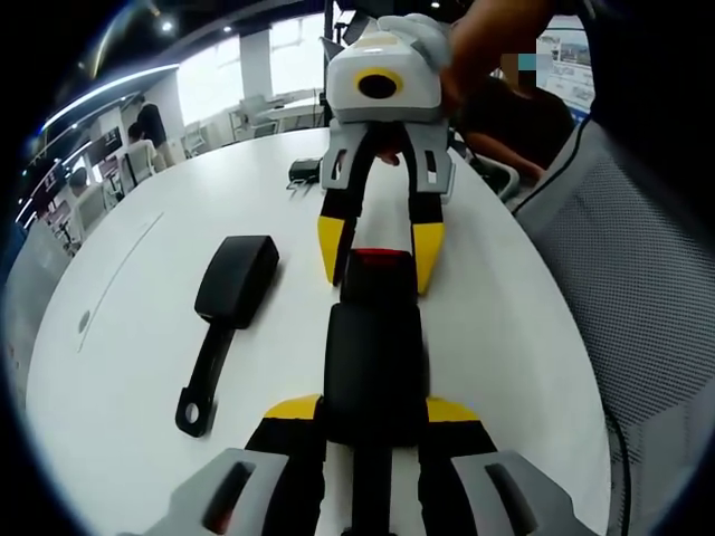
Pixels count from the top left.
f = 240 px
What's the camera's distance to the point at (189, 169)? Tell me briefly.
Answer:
Estimated at 46.8 centimetres.
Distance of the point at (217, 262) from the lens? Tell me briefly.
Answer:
15.7 centimetres or so.
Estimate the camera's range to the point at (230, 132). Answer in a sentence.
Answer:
The point at (230, 132) sits about 316.9 centimetres away.
